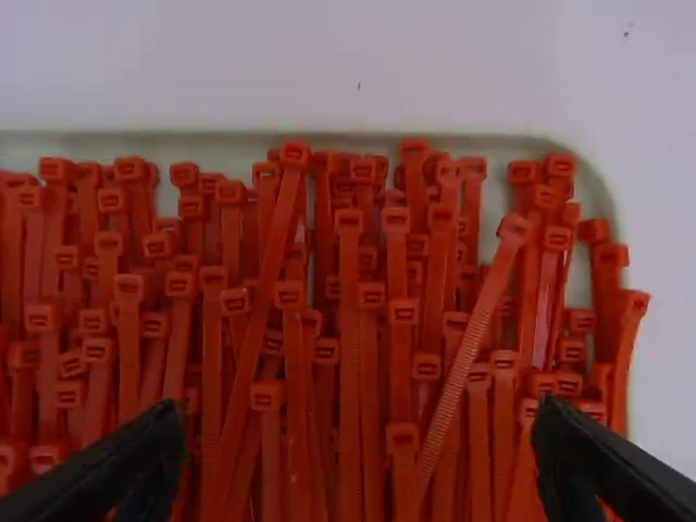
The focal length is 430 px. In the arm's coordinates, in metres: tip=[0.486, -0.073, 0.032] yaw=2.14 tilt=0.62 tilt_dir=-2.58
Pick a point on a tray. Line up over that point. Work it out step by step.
Tray: at (218, 139)
Going straight down, the gripper lands at: (359, 395)
Offset right in the image ≈ -0.049 m
Offset up in the image ≈ 0.087 m
Image right, in the arm's axes = (cos(yaw), sin(yaw)) = (cos(2.14), sin(2.14)) = (-0.539, 0.842)
Image up, in the arm's axes = (-sin(yaw), cos(yaw)) = (-0.842, -0.539)
Move = offset right × image right + offset up × image up = -0.049 × (-0.539, 0.842) + 0.087 × (-0.842, -0.539) = (-0.047, -0.088) m
Goal = tip + move = (0.486, -0.073) + (-0.047, -0.088) = (0.439, -0.161) m
Distance to move = √((-0.047)² + (-0.088)²) = 0.100 m
Lined up before the move (within 0.02 m)? 0.100 ≥ 0.02, so no
